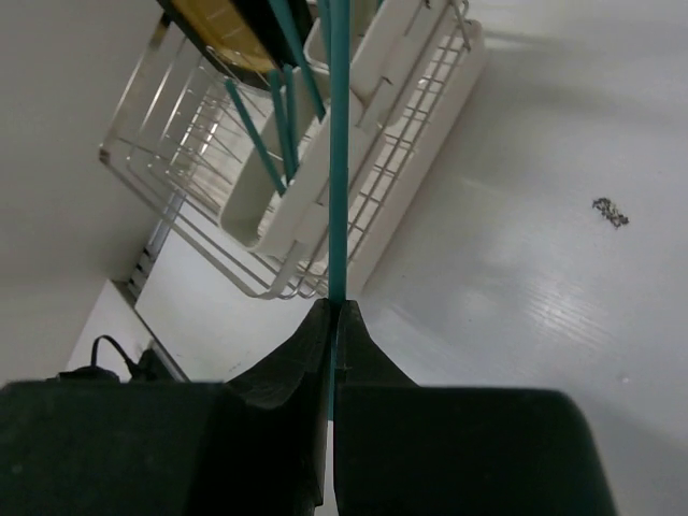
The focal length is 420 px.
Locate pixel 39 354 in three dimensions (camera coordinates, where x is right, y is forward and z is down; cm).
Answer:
(-53.3, 70.7, 16.8)

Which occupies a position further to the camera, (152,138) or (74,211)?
(74,211)

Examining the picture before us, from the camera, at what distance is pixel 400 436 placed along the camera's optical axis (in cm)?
3.1

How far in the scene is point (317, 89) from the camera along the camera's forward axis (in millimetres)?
282

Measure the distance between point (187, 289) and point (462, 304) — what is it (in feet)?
1.342

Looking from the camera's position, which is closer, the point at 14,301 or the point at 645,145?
the point at 645,145

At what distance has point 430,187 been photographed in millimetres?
415

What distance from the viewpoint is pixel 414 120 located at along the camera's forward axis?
1.254 ft

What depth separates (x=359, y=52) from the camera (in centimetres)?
26.2

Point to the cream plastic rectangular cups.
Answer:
[270, 208]

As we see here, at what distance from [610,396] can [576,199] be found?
15.0 cm

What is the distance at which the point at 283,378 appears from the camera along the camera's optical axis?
79 millimetres

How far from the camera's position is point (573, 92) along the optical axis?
356 mm

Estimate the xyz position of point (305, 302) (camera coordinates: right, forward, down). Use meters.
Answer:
(-0.053, 0.474, 0.053)

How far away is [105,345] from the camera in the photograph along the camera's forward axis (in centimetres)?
68.6

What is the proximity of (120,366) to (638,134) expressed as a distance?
716 millimetres

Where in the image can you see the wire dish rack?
(188,151)

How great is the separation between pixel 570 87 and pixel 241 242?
30.4 cm

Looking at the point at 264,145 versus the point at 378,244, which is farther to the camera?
the point at 378,244

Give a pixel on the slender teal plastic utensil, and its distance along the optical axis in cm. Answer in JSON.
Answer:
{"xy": [339, 161], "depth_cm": 13.0}

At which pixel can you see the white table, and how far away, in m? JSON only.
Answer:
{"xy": [516, 280], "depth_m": 0.349}
